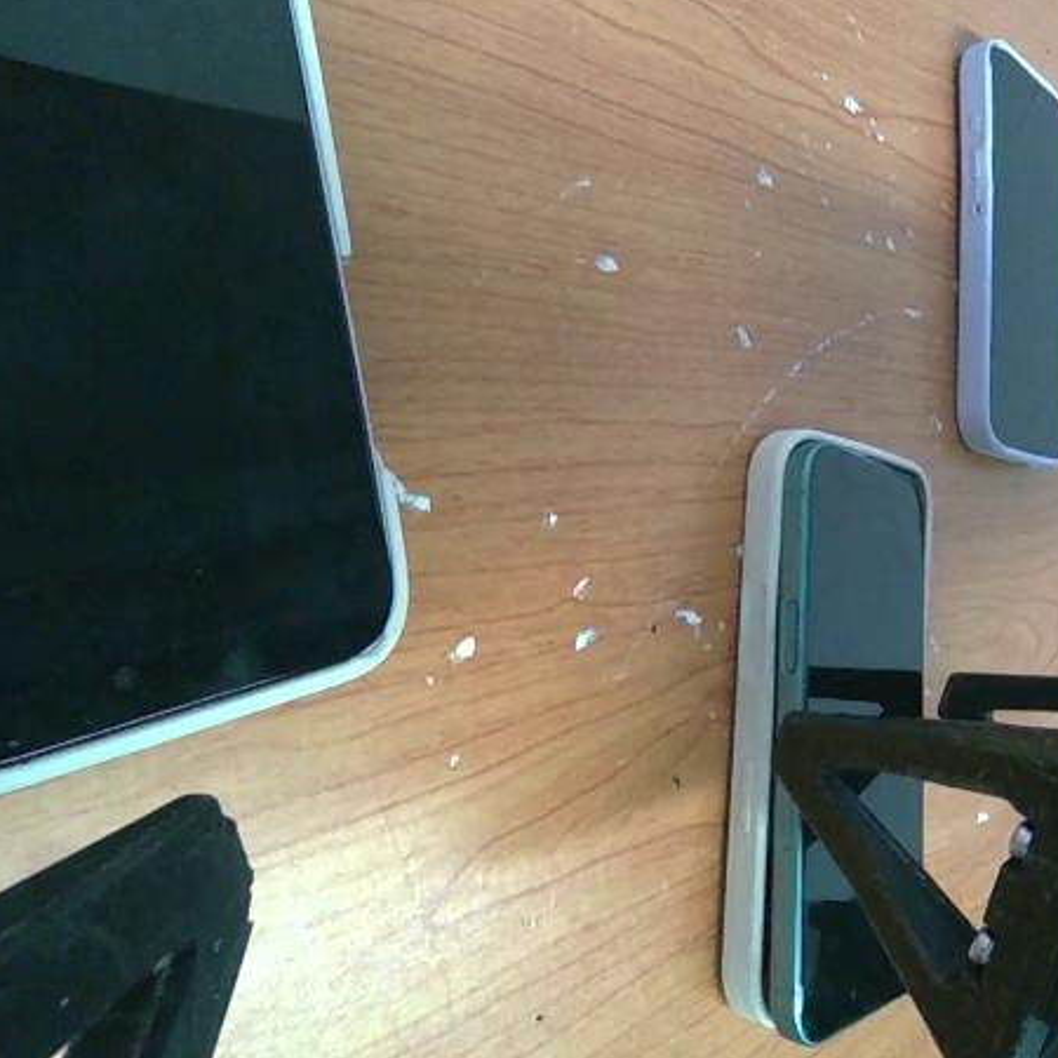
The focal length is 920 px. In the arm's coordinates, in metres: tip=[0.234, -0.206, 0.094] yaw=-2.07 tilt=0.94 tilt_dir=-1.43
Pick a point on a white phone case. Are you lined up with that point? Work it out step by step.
White phone case: pixel (976, 83)
Where the gripper would land if lowered vertically: (298, 749)
Error right in the image ≈ 0.233 m
Error up in the image ≈ 0.202 m
Image right, in the arm's axes = (cos(yaw), sin(yaw)) = (cos(-2.07), sin(-2.07)) = (-0.479, -0.878)
Image up, in the arm's axes = (-sin(yaw), cos(yaw)) = (0.878, -0.479)
Move = error right × image right + error up × image up = 0.233 × (-0.479, -0.878) + 0.202 × (0.878, -0.479) = (0.066, -0.301) m
New position = tip + move = (0.234, -0.206) + (0.066, -0.301) = (0.300, -0.507) m
Distance to move = √(0.066² + (-0.301)²) = 0.308 m
Lined up (within 0.02 m)? 0.308 ≥ 0.02, so no
